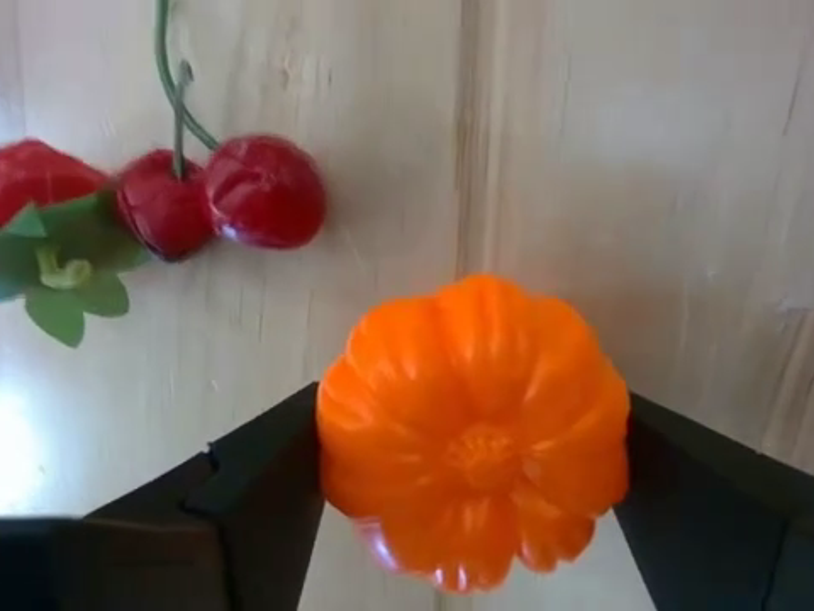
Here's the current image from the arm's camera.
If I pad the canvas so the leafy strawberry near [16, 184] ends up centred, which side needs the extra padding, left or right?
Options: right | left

left

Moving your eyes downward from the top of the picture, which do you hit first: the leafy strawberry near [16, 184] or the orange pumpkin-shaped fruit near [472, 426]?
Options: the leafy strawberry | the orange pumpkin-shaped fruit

the leafy strawberry

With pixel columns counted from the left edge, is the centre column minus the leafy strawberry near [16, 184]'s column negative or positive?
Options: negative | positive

positive

